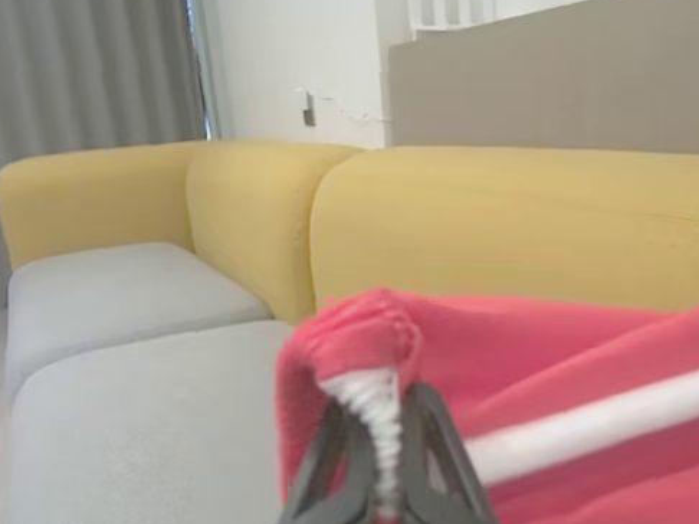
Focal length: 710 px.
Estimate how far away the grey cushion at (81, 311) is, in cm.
177.0
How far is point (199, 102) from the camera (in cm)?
339.1
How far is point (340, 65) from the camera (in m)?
1.870
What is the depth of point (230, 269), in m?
2.047
